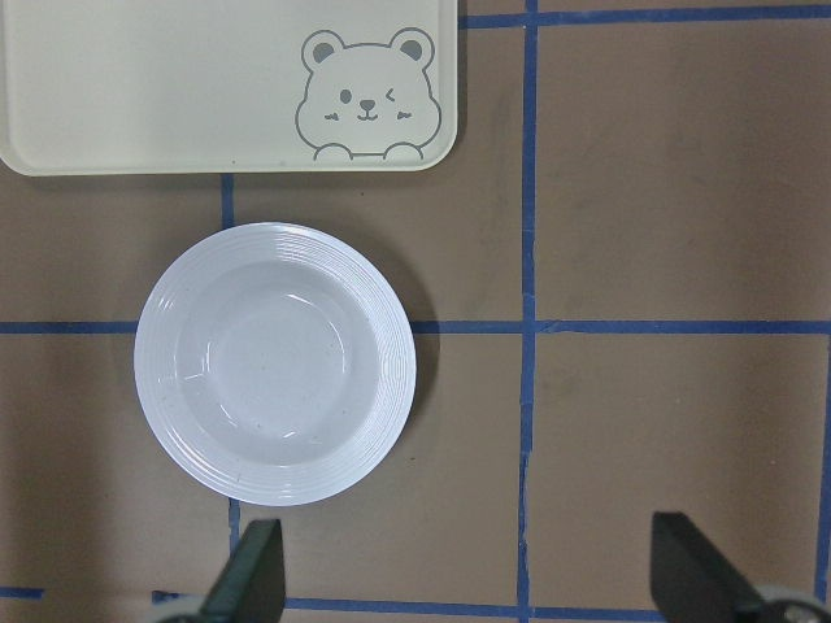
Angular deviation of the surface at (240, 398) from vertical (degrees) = 78
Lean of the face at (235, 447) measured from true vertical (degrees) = 59
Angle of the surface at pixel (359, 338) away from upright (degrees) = 55
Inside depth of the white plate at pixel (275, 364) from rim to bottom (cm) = 2.8
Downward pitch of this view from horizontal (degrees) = 83
